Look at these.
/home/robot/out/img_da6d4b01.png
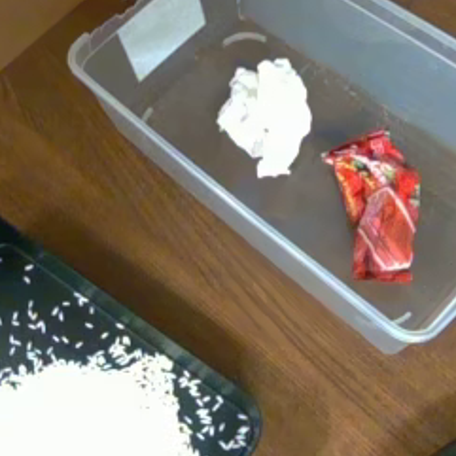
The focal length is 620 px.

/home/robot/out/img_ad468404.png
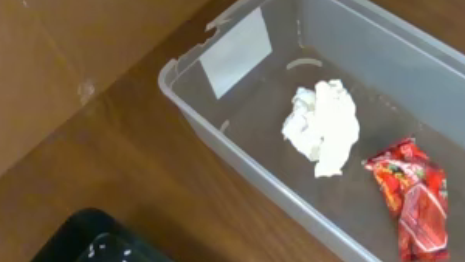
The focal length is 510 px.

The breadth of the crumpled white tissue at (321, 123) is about 0.08 meters.
